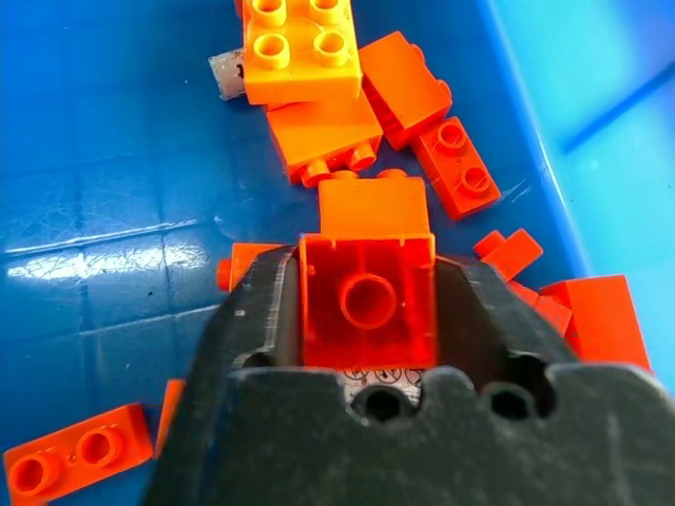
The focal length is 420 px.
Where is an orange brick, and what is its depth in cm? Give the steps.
Position in the image: (301, 53)
Edge pixels: (244, 52), (356, 49)
Size in pixels = √((356 − 244)² + (52 − 49)²) = 112 px
Real size ≈ 2.9 cm
Depth = focal length × real size / size in pixels = 420 × 2.9 / 112 = 10.9 cm
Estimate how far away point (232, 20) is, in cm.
14.9
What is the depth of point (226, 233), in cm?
12.6
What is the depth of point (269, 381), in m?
0.06
